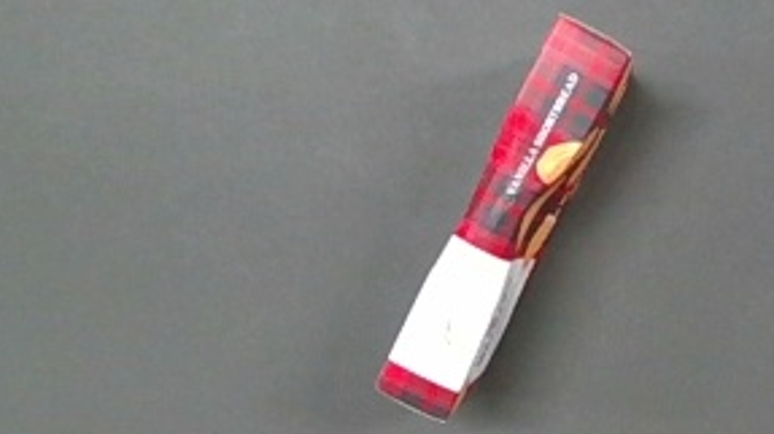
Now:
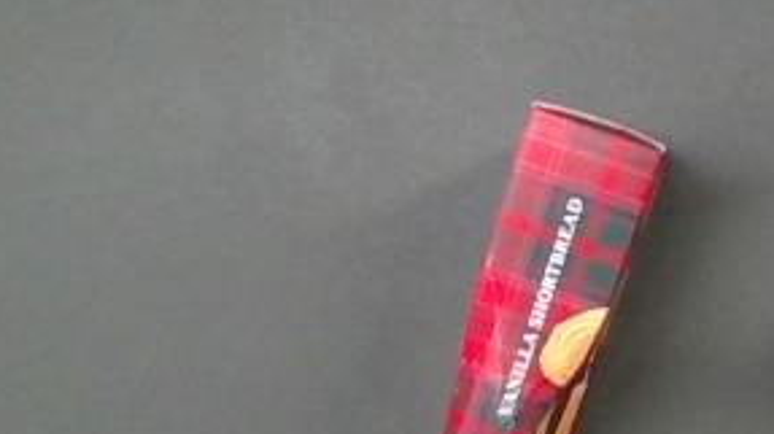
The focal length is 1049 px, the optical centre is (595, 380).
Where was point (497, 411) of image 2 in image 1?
[506, 190]
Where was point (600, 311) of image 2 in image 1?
[577, 143]
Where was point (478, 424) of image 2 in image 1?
[493, 197]
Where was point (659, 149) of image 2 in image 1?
[629, 57]
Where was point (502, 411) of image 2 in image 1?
[509, 191]
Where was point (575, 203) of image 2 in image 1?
[574, 76]
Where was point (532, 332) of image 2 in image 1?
[535, 148]
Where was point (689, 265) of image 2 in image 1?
[636, 154]
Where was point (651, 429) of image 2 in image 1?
[593, 261]
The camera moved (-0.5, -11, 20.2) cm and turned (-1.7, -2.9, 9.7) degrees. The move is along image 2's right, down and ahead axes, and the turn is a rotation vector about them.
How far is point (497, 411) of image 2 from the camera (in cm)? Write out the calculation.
In image 1: (506, 190)
Lens distortion: small
Without the rotation = (506, 190) rotated by (1.7, 2.9, -9.7) degrees = (525, 172)
Disparity in y = 172 − 411 = -239 px
Pixels from centre = 172 − 380 = -208 px
Depth = (focal length × move down − pixels from centre × move ahead) ÷ disparity = (1049 × (-11) − (-208) × 20.2) ÷ (-239) = (-11539 − (-4201.6)) ÷ (-239) = -7337.4 ÷ (-239) = 30.7 cm
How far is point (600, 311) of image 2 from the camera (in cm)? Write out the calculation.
In image 1: (577, 143)
Lens distortion: small
Without the rotation = (577, 143) rotated by (1.7, 2.9, -9.7) degrees = (587, 112)
Disparity in y = 112 − 311 = -199 px
Pixels from centre = 112 − 380 = -268 px
Depth = (focal length × move down − pixels from centre × move ahead) ÷ disparity = (1049 × (-11) − (-268) × 20.2) ÷ (-199) = (-11539 − (-5413.6)) ÷ (-199) = -6125.4 ÷ (-199) = 30.8 cm
